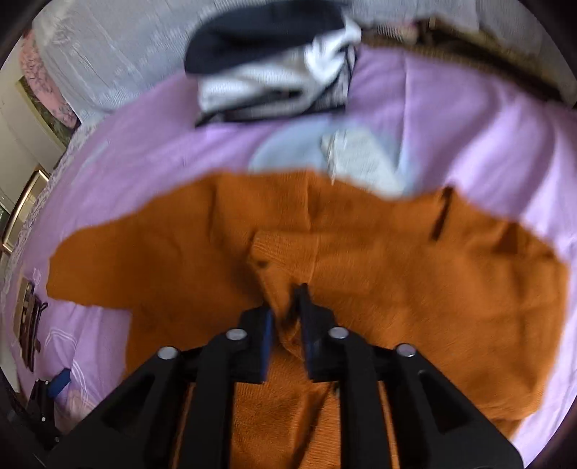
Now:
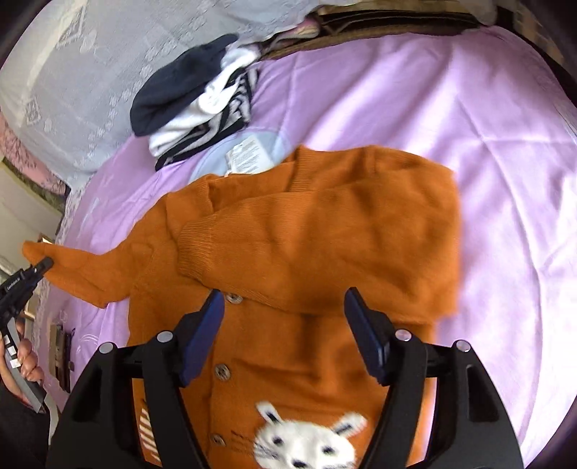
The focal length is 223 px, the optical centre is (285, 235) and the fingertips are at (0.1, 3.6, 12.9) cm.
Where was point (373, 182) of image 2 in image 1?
[526, 265]
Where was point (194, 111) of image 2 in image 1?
[291, 66]
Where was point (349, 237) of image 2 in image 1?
[498, 323]
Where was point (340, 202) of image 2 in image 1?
[494, 278]
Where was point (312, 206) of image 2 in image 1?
[464, 274]
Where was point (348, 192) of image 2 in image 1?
[503, 269]
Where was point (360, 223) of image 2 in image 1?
[510, 308]
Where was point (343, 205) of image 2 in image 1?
[496, 283]
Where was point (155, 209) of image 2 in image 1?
[194, 188]
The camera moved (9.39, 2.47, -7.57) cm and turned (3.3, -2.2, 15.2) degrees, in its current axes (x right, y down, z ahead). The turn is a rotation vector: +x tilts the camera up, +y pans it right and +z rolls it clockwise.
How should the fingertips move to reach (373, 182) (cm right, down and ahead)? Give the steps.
In image 1: (526, 265)
Lens distortion: too large to triangulate
Depth ≈ 14.8 cm
Right of the camera ≈ 6.3 cm
Down from the camera ≈ -3.9 cm
Offset = (right, down, depth) - fingertips = (6.3, -3.9, 14.8) - (0.1, 3.6, 12.9) = (6.2, -7.5, 1.9) cm
Is that point where the fingertips would close? no
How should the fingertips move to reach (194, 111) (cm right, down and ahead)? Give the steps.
In image 1: (291, 66)
Lens distortion: too large to triangulate
Depth ≈ 24.0 cm
Right of the camera ≈ -11.9 cm
Down from the camera ≈ -16.3 cm
Offset = (right, down, depth) - fingertips = (-11.9, -16.3, 24.0) - (0.1, 3.6, 12.9) = (-12.0, -19.9, 11.1) cm
Is that point where the fingertips would close? no
